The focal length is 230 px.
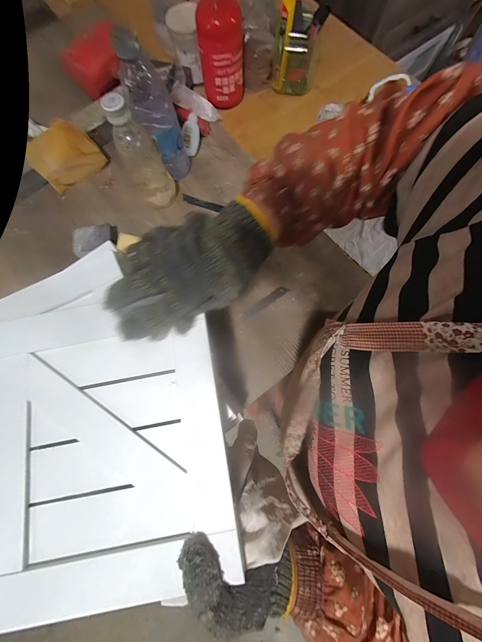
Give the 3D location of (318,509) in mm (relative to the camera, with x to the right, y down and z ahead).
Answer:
(74, 181, 216)

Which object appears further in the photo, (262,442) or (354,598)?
(262,442)

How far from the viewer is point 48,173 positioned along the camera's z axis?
0.42 m

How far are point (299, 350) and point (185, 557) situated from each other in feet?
0.93

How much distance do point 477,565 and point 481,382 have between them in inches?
4.18

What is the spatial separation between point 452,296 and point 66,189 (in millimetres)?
649

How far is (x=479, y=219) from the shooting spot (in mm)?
149

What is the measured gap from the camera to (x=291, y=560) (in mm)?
224

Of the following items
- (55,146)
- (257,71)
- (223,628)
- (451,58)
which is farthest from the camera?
(451,58)

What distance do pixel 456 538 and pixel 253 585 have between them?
16.0 centimetres

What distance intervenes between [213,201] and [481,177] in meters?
0.39

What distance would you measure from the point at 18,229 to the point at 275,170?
53.6 cm

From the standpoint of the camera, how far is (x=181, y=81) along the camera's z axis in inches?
16.99

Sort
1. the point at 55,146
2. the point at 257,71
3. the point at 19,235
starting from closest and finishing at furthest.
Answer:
the point at 55,146
the point at 19,235
the point at 257,71

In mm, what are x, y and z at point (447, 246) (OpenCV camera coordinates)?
(152, -55, 166)

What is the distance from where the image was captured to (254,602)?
0.18m

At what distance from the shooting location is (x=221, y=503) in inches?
8.27

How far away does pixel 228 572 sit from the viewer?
0.19 metres

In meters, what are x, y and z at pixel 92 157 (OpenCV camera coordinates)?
(-0.292, -0.321, 0.441)

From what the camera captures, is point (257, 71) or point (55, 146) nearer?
point (55, 146)

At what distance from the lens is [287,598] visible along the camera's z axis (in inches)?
8.05

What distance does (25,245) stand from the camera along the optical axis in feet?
1.43

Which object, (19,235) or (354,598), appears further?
(19,235)
